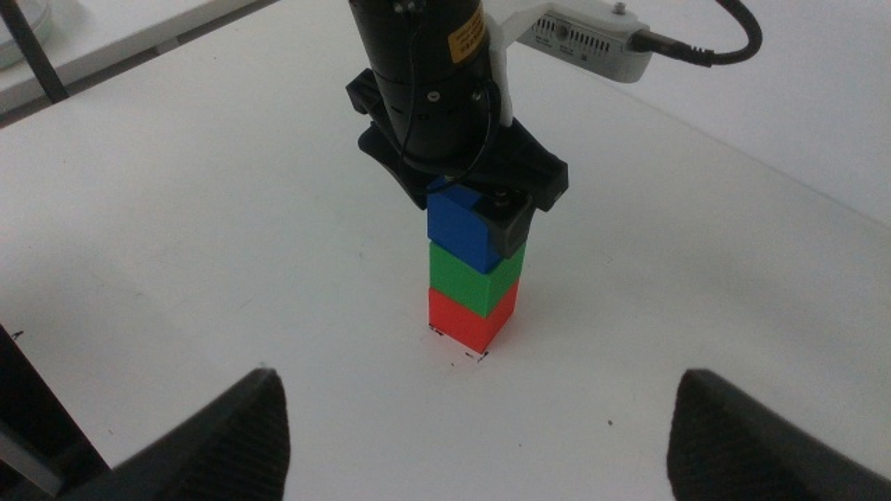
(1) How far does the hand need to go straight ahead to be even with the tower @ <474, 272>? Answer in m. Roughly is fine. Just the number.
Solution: 0.28
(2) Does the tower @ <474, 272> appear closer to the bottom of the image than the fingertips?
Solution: no
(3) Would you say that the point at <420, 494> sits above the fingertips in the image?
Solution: no
